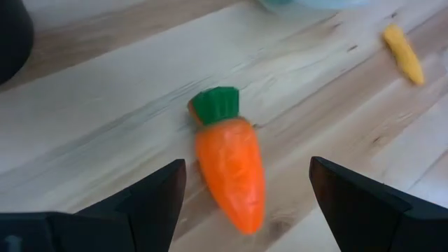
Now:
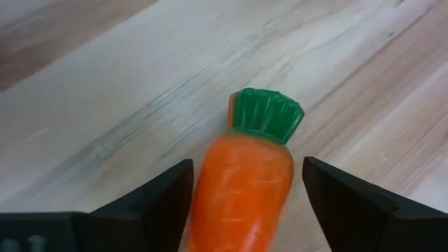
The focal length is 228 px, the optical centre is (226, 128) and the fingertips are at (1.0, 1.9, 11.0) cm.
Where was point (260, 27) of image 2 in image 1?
[256, 51]
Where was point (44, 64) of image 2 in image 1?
[103, 52]
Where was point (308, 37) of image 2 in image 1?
[288, 63]
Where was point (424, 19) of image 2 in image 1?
[365, 63]
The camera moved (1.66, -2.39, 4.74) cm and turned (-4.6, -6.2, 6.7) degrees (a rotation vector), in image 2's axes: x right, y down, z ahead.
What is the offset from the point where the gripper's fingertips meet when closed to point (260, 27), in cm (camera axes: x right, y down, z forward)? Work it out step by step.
Match in image 1: (256, 51)
Lens distortion: small
With the camera's turn undone = (256, 51) rotated by (4.6, 6.2, -6.7) degrees = (272, 24)
Shift in x = 272 - 260 = 12 px
Pixels from centre = 272 - 226 = 46 px
Depth = (focal length * move right - pixels from centre * move ahead) / shift = (228 * 1.66 - 46 * 4.74) / 12 = (378.48 - 218.04) / 12 = 160.44 / 12 = 13.4 cm
Right of the camera = (x - centre x) * depth / focal length = (260 - 226) * 13.4 / 228 = 2.0 cm
Down from the camera = (y - centre y) * depth / focal length = (27 - 128) * 13.4 / 228 = -5.9 cm
From the fingertips = (right, down, depth) - fingertips = (2.0, -5.9, 13.4) - (1.0, 1.9, 11.0) = (1.0, -7.8, 2.4) cm
Between the fingers? no
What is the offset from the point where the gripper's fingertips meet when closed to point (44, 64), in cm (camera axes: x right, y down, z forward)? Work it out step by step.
Match in image 1: (103, 52)
Lens distortion: small
With the camera's turn undone = (103, 52) rotated by (4.6, 6.2, -6.7) degrees = (122, 49)
Shift in x = 122 - 44 = 78 px
Pixels from centre = 122 - 226 = -104 px
Depth = (focal length * move right - pixels from centre * move ahead) / shift = (228 * 1.66 - (-104) * 4.74) / 78 = (378.48 - (-492.96)) / 78 = 871.44 / 78 = 11.2 cm
Right of the camera ~ -9.1 cm
Down from the camera ~ -3.2 cm
From the fingertips = (right, down, depth) - fingertips = (-9.1, -3.2, 11.2) - (1.0, 1.9, 11.0) = (-10.1, -5.1, 0.2) cm
Between the fingers? no
